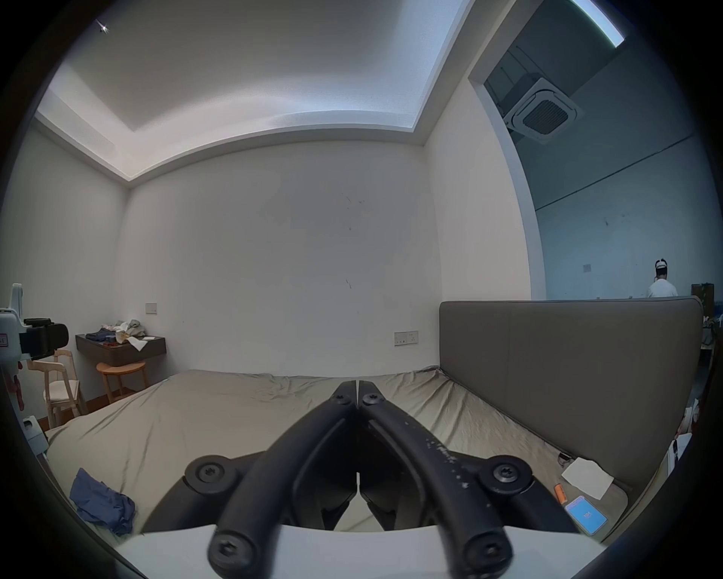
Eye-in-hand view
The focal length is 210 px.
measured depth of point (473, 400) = 0.91 meters
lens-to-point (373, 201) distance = 1.53 meters
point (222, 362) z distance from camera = 1.36 meters
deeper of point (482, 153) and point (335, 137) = point (335, 137)
